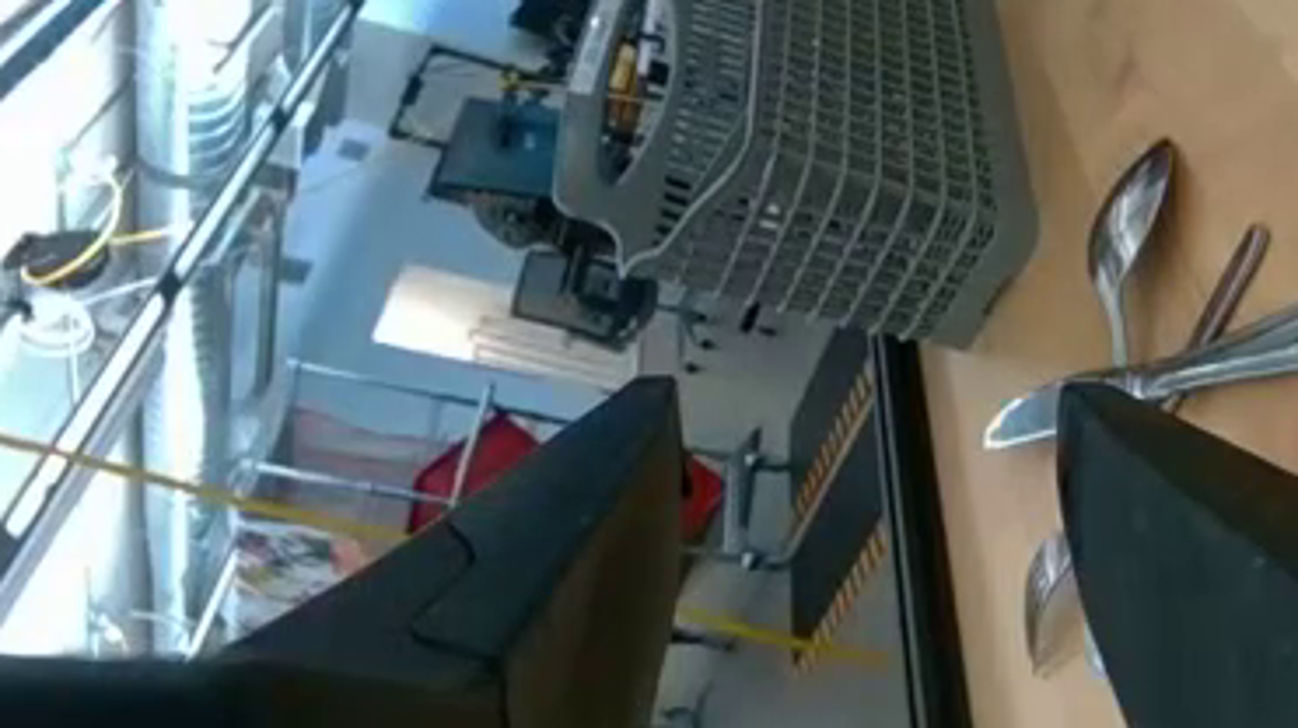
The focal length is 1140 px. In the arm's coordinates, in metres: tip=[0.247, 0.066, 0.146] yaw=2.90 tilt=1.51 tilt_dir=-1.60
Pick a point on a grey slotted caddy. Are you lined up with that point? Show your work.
Grey slotted caddy: pixel (830, 113)
Spot straight below the gripper: right of the image
Error right in the image ≈ -0.140 m
Error up in the image ≈ 0.363 m
Image right, in the arm's axes = (cos(yaw), sin(yaw)) = (cos(2.90), sin(2.90)) = (-0.971, 0.239)
Image up, in the arm's axes = (-sin(yaw), cos(yaw)) = (-0.239, -0.971)
Move = error right * image right + error up * image up = -0.140 * (-0.971, 0.239) + 0.363 * (-0.239, -0.971) = (0.049, -0.386) m
Goal = tip + move = (0.247, 0.066) + (0.049, -0.386) = (0.296, -0.320) m
Length of the move = sqrt(0.049^2 + (-0.386)^2) = 0.389 m
Lined up (within 0.02 m)? 0.389 >= 0.02, so no
